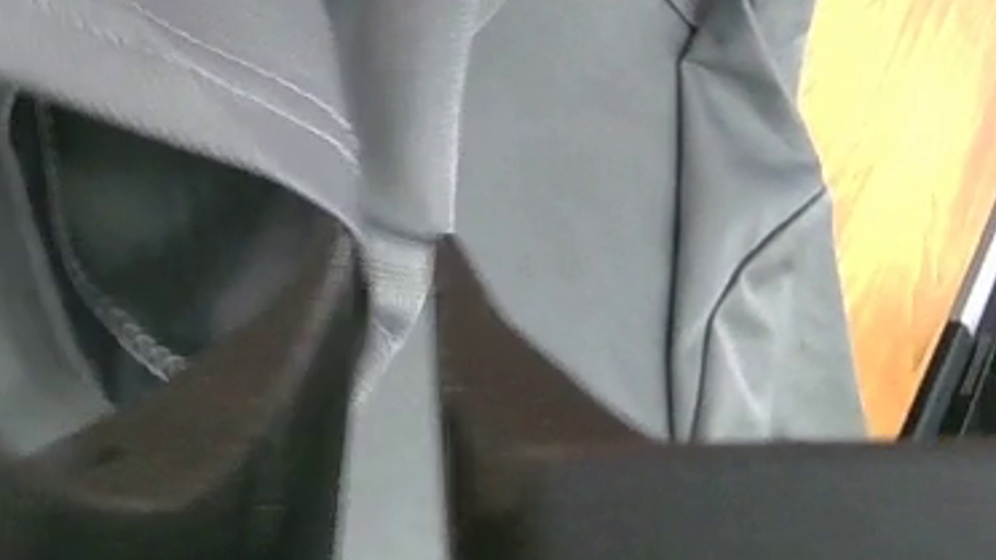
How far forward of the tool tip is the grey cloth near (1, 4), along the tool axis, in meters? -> Around 0.031 meters to go.
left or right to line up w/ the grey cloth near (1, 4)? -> That's left.
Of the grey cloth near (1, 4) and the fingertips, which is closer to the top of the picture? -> The grey cloth near (1, 4) is closer to the top edge than the fingertips.
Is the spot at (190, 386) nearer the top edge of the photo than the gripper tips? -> No.
